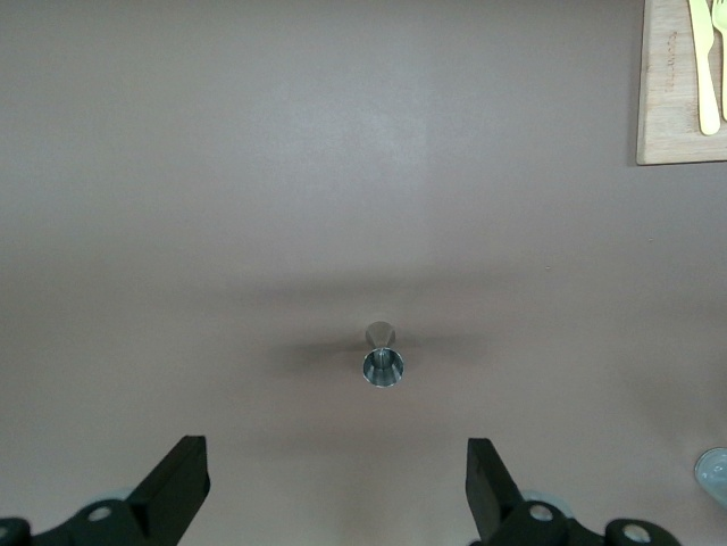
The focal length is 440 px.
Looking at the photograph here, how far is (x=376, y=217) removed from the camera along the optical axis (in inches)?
22.80

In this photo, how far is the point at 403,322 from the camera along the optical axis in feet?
1.993

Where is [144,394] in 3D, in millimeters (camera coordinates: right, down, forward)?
(-319, 167, 628)

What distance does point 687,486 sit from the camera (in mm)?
658

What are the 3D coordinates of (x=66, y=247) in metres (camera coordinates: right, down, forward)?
(-0.404, -0.040, 0.585)

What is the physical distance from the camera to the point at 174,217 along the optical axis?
0.578 metres

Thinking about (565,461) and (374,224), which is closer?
(374,224)

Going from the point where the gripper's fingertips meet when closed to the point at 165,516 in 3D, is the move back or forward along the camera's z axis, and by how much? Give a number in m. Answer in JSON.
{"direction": "back", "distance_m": 0.039}

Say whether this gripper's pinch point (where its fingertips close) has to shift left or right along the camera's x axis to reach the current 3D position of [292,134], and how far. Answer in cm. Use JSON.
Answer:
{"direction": "left", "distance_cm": 8.5}

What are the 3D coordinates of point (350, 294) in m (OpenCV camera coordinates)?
(-0.023, 0.022, 0.600)

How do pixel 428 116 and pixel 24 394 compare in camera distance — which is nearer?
pixel 428 116

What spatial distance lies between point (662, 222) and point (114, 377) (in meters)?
0.785

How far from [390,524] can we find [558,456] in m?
0.274

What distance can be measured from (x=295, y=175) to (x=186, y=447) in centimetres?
47.1

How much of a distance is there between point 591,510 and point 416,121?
0.629 metres

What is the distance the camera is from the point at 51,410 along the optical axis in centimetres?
63.2

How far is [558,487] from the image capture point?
2.161ft

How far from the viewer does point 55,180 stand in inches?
22.37

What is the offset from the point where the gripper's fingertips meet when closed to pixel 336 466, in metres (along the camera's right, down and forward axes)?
(-0.035, 0.219, 0.487)

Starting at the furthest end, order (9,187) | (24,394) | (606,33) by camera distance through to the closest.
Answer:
(24,394)
(9,187)
(606,33)

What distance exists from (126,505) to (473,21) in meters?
0.592

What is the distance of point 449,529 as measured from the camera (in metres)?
0.673

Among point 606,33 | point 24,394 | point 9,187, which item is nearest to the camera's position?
point 606,33

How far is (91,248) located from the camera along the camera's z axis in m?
0.586

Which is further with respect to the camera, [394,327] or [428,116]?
[394,327]

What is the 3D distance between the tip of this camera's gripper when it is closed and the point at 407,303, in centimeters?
44.4

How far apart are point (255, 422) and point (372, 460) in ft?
0.592
